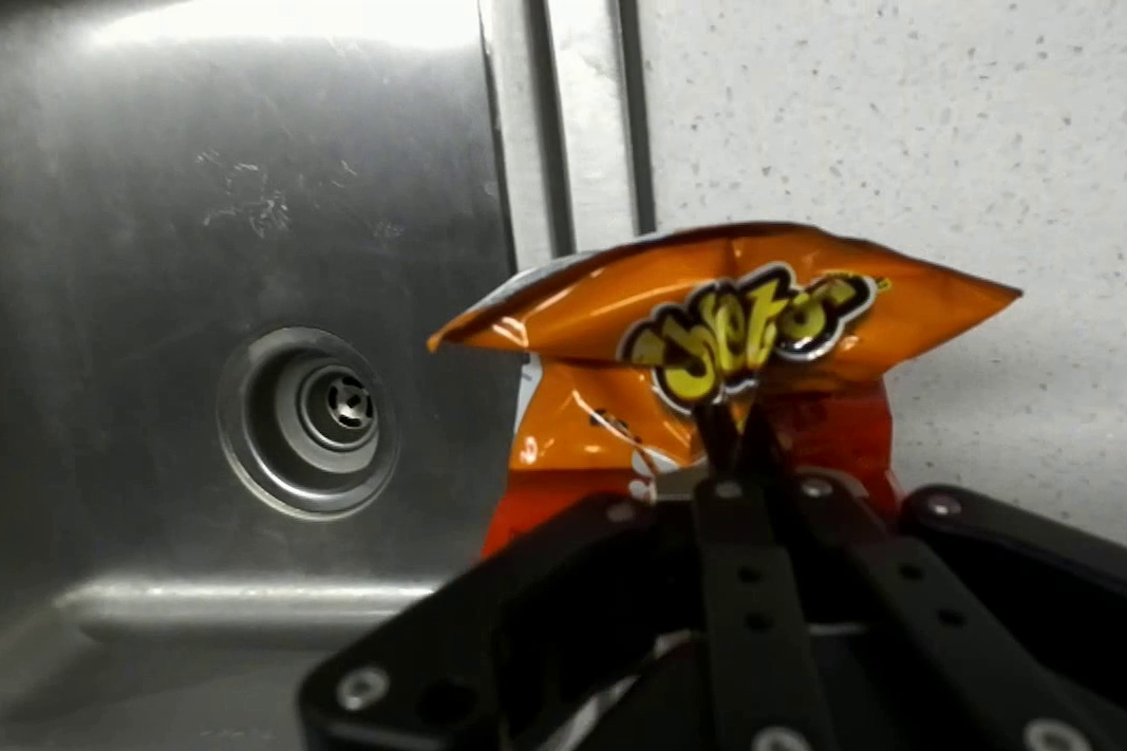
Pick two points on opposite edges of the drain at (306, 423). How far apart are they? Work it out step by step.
Actual span: about 11.8 cm
Edges: (282, 328), (330, 518)
Span in pixels = sqrt((330 - 282)^2 + (518 - 328)^2) = 196 px
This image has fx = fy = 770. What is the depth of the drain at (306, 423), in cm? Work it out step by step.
Depth = focal length * actual span / span in pixels = 770 * 11.8 / 196 = 46.4 cm
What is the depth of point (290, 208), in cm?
42.5
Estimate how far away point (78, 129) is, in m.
0.435
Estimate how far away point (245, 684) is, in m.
0.425
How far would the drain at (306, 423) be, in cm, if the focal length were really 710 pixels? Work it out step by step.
Depth = focal length * actual span / span in pixels = 710 * 11.8 / 196 = 42.7 cm
